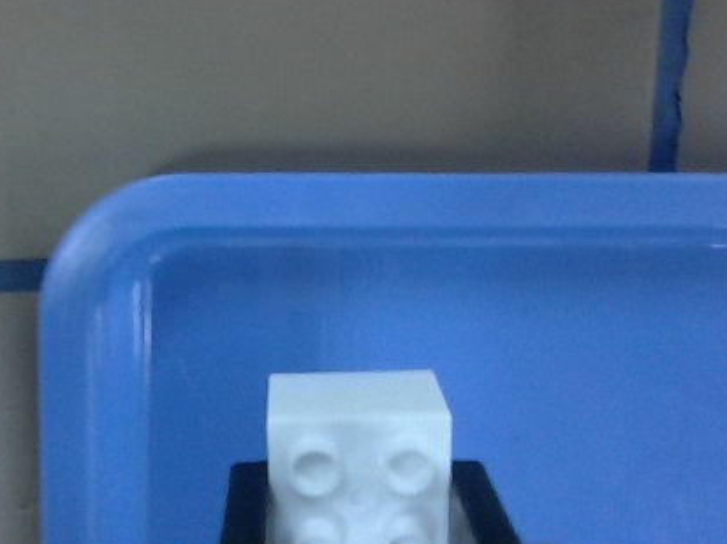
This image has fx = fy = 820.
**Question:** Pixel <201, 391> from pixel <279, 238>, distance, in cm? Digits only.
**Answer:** 5.2

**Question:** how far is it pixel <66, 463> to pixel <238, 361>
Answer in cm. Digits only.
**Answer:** 5.7

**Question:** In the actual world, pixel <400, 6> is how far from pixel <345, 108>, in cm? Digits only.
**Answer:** 3.3

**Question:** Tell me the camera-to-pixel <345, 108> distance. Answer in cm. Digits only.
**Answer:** 23.5

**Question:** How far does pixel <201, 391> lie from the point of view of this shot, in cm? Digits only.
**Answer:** 24.5

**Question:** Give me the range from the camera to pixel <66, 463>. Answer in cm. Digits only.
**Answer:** 21.3

